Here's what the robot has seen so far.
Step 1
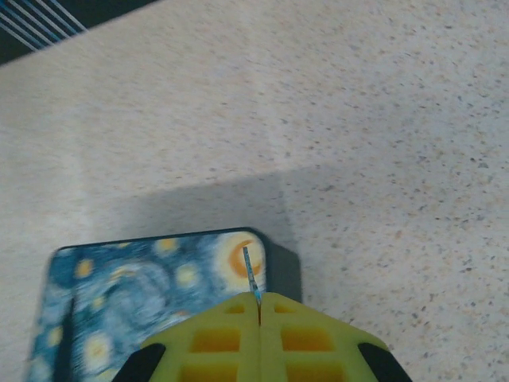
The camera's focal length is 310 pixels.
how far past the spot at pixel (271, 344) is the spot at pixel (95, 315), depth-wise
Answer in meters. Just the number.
0.133
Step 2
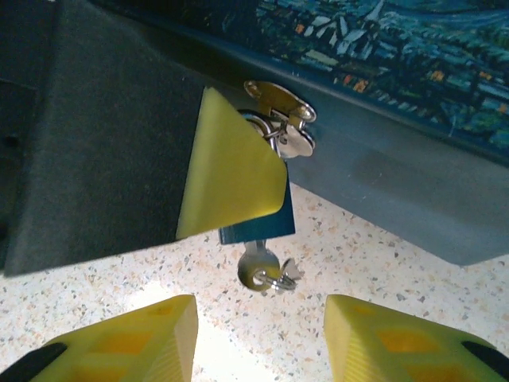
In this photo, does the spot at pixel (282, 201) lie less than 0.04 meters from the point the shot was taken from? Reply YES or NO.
NO
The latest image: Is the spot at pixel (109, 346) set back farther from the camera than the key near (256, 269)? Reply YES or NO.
NO
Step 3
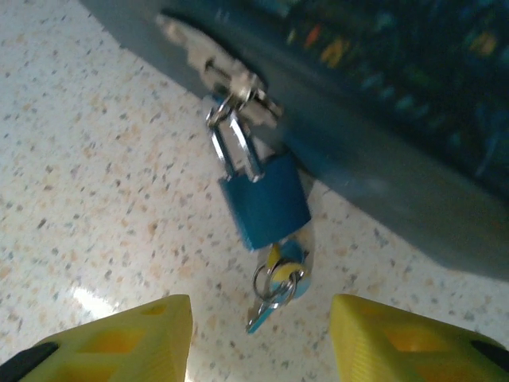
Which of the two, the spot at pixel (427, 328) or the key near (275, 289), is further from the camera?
key near (275, 289)
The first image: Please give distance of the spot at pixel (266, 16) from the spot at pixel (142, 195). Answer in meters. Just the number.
0.225
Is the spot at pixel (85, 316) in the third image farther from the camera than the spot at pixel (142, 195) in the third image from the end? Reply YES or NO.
NO
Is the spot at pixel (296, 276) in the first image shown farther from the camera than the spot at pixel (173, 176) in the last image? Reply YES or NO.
YES
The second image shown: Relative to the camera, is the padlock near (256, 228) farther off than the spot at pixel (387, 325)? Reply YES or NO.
YES
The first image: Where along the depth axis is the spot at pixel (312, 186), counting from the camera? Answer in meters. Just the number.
0.246
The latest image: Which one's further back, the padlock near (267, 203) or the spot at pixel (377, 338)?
padlock near (267, 203)
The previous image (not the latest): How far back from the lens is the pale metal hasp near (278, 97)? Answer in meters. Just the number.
0.091
